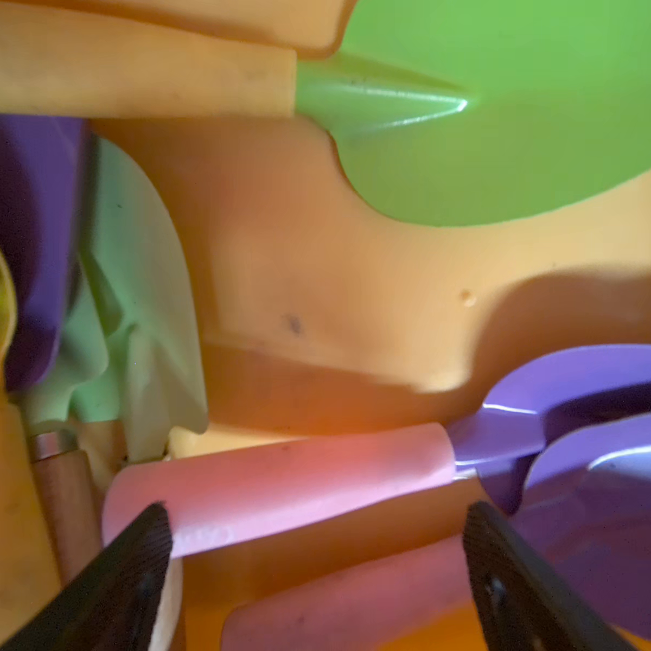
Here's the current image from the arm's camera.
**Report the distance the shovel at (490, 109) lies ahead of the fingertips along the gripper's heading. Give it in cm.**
5.2 centimetres along the approach axis.

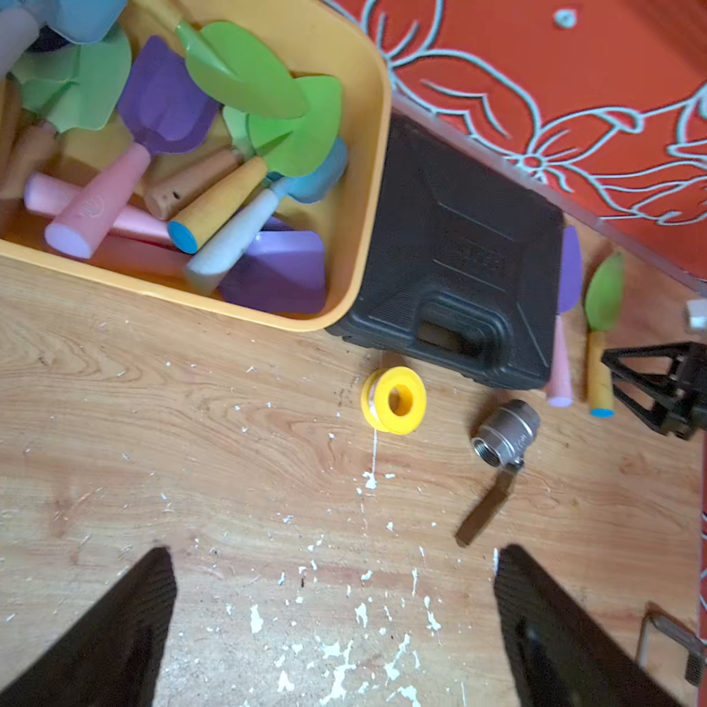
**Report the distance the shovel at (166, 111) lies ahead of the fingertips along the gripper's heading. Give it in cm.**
29.5 centimetres along the approach axis.

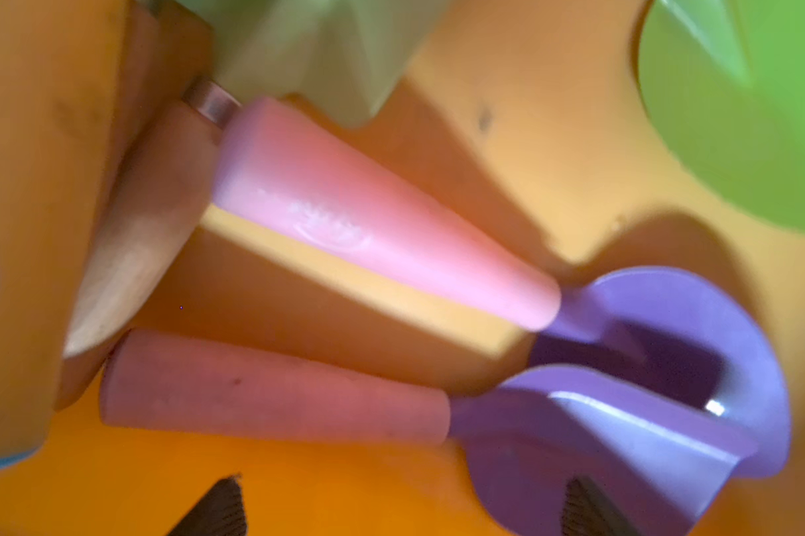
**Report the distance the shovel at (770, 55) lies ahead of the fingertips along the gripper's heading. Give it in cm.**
7.8 centimetres along the approach axis.

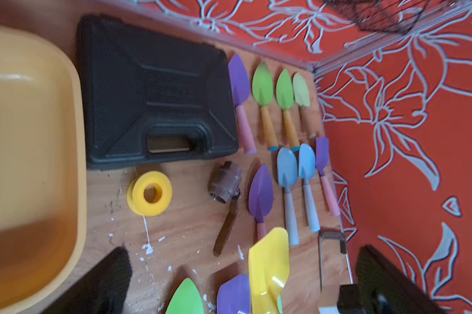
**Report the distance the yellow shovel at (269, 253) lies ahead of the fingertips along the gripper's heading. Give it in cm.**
14.0 centimetres along the approach axis.

